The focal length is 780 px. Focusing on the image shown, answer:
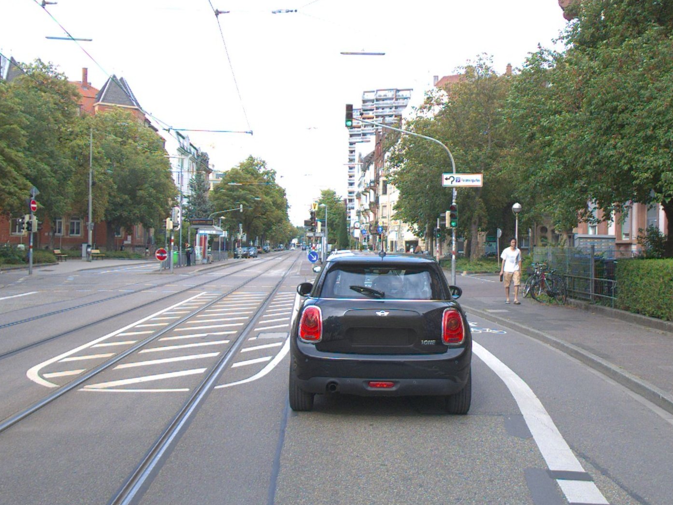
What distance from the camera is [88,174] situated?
67.1 meters

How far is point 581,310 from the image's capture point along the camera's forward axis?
18.3 meters

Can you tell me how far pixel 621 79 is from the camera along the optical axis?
13.8 meters

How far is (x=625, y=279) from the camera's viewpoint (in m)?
15.8

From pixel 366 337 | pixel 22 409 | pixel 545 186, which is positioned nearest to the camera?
pixel 366 337

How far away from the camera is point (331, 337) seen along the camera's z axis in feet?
22.1

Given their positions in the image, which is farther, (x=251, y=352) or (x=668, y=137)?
(x=668, y=137)

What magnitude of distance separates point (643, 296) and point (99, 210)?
61405 millimetres

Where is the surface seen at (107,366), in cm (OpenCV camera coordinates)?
(-299, 142, 1041)

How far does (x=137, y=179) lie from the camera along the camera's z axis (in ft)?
251

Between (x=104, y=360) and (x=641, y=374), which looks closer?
(x=641, y=374)

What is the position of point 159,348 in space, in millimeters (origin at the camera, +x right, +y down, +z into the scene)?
(-2706, 1410, 12190)

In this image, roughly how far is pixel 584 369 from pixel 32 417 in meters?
6.61

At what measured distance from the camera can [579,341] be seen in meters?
12.3

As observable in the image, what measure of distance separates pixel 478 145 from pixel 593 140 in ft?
125

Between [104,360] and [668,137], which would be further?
[668,137]

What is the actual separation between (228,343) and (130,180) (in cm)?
6620

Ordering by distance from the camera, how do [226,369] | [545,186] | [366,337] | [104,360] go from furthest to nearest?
[545,186], [104,360], [226,369], [366,337]

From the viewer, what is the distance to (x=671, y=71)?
12.9 metres

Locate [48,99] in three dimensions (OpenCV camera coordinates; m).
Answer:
(-24.55, -12.42, 67.86)

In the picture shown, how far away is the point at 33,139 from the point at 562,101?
168ft

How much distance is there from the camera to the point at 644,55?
13.5 m

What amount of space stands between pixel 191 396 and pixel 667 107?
9.40 meters
